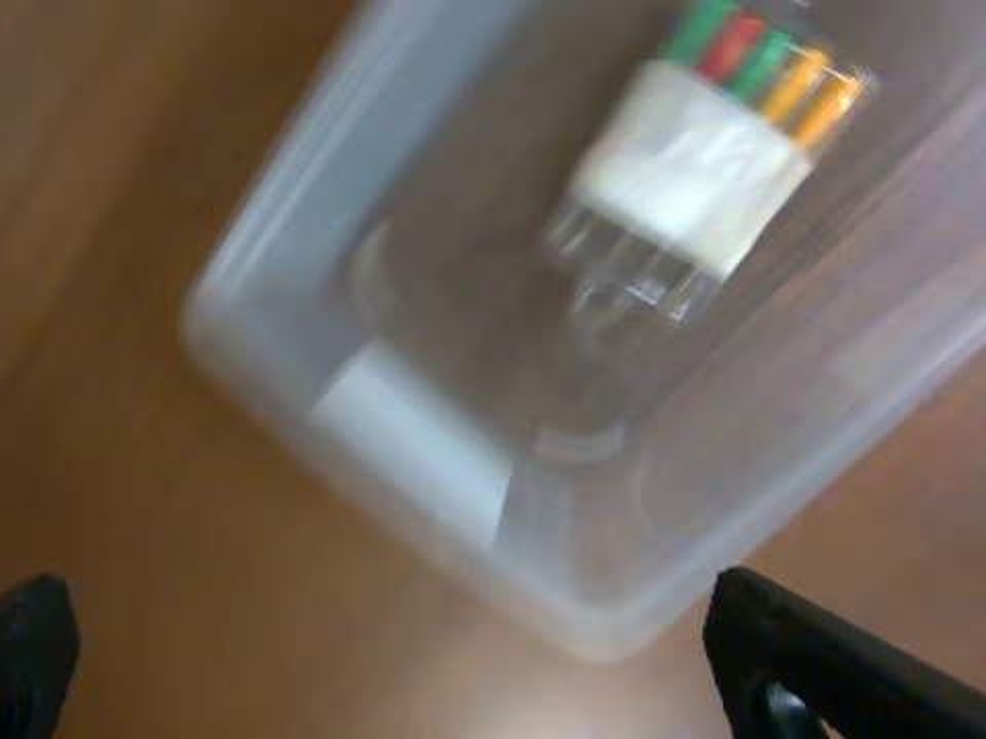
Fingertips to the container at (584, 458), what's the distance?

Approximately 23.8 cm

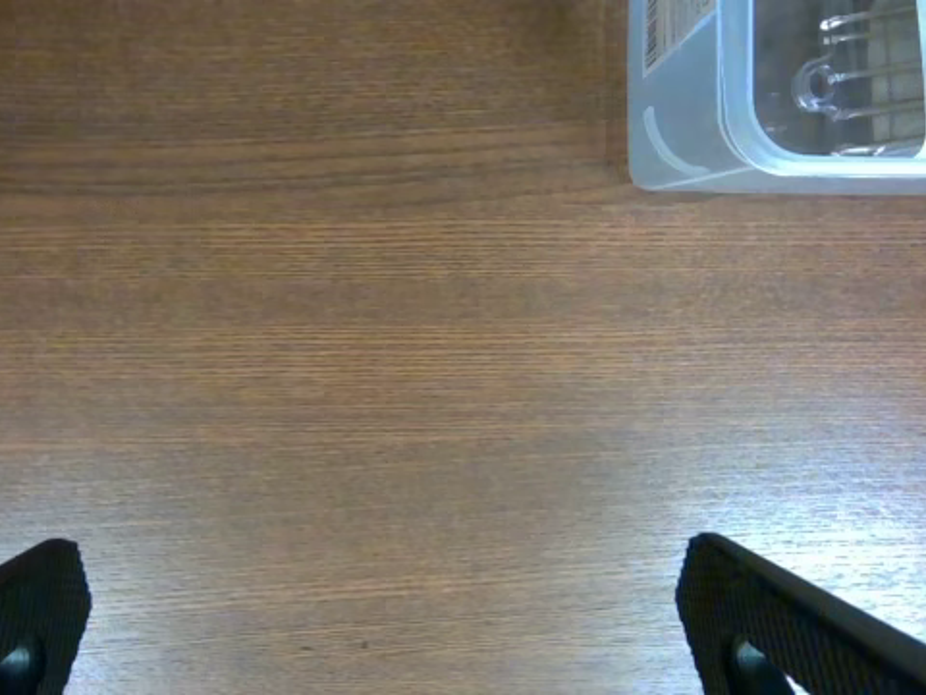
Fingertips to the container at (803, 95), what's the distance?

Approximately 29.1 cm

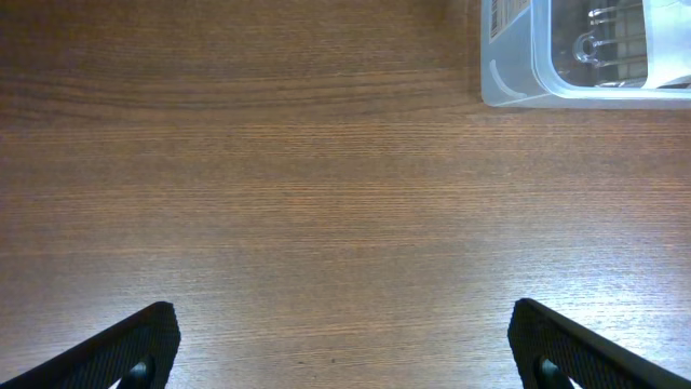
Fingertips to the container at (579, 53), what's the distance?

Approximately 29.0 cm

